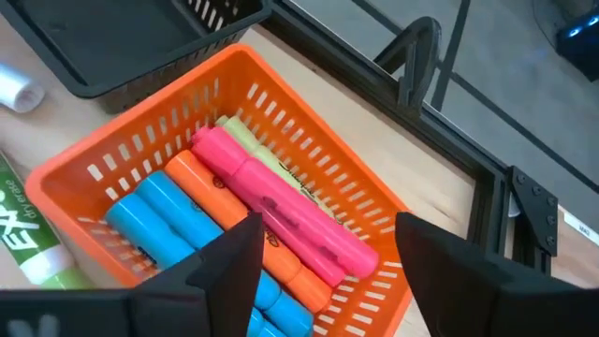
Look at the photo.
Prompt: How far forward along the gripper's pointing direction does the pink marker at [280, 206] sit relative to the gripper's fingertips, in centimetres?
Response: Something like 5.5 cm.

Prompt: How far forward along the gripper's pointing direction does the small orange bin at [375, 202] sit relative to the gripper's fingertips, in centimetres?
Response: Something like 6.0 cm.

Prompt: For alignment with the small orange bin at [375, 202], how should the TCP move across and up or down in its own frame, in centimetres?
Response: Move 3.2 cm right and 2.3 cm down.

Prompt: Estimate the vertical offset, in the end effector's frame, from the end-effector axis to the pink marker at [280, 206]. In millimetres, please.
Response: Shift 22 mm down.

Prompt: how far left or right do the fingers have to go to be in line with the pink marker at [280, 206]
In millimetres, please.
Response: I'd say 22 mm left.

